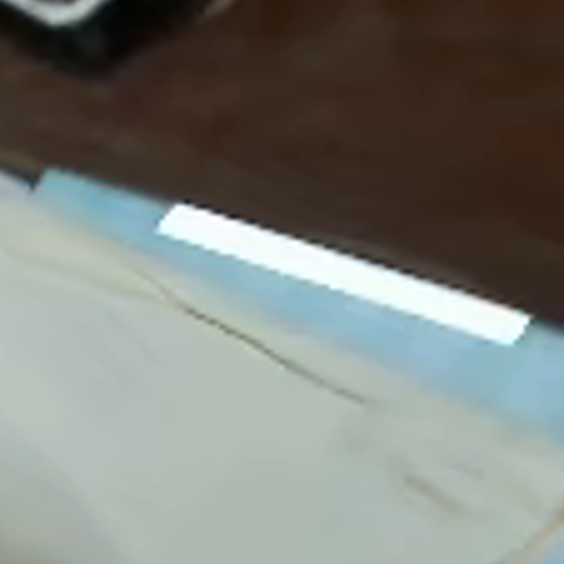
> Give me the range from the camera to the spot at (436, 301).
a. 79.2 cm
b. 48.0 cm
a
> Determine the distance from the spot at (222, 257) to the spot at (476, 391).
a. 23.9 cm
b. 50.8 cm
a
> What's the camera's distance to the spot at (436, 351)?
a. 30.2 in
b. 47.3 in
a
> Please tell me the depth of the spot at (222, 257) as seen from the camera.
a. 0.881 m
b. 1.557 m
a
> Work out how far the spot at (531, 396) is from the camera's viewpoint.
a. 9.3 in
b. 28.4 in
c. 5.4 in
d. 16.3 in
b
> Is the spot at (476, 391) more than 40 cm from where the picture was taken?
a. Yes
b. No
a
